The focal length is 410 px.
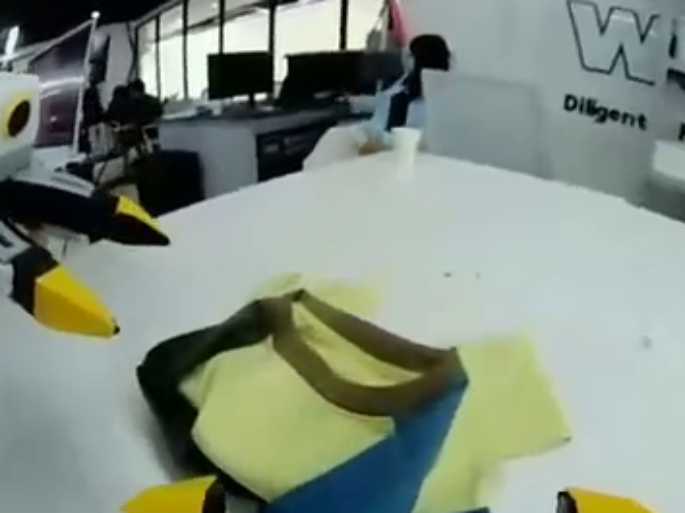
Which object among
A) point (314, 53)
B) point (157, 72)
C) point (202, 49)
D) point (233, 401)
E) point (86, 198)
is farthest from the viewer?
point (157, 72)

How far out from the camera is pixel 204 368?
251mm

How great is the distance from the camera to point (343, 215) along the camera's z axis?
0.62m

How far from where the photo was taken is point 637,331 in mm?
333

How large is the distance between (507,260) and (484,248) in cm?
3.8

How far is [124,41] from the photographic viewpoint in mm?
5238

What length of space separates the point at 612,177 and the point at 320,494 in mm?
2554

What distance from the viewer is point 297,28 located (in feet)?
12.49

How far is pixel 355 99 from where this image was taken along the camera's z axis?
2.53 metres

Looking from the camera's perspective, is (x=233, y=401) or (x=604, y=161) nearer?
(x=233, y=401)

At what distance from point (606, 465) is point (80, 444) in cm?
37.1

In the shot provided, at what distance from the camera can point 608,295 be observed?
0.40 m

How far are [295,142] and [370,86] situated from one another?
683 mm

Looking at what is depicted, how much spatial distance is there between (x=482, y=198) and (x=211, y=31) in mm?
5260

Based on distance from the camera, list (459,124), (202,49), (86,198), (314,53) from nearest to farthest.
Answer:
(86,198) → (459,124) → (314,53) → (202,49)

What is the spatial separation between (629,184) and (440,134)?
5.447ft

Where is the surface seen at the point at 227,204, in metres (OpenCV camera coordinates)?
(-0.202, -0.094, 0.696)

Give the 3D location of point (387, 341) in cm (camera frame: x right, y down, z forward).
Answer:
(2.8, 5.3, 25.0)

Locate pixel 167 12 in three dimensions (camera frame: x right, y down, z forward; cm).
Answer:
(-273.6, -378.4, 506.0)

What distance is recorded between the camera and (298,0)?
3664 mm

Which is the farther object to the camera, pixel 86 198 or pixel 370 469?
pixel 86 198

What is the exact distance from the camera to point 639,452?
0.675ft

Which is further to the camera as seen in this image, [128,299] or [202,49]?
[202,49]
